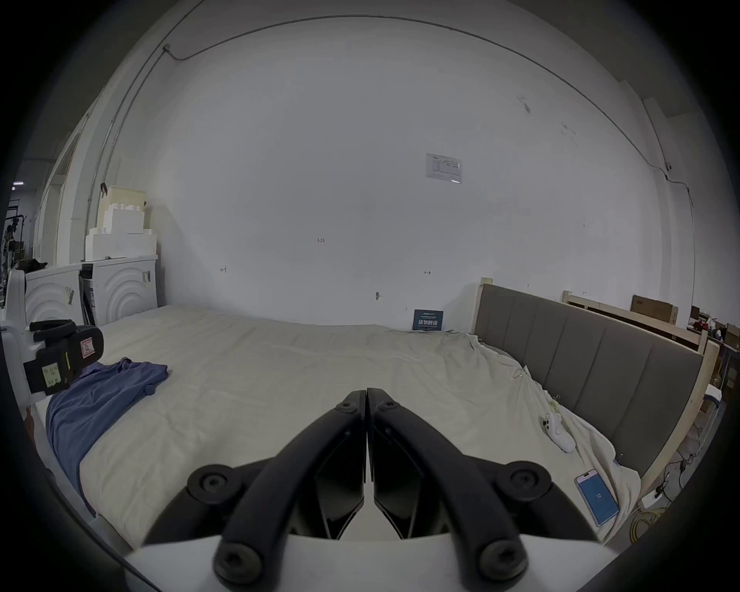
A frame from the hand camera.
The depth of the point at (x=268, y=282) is 118.0 cm.
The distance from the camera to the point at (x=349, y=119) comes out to 101.6 cm.
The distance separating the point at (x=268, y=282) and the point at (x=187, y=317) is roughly 52.2 cm.
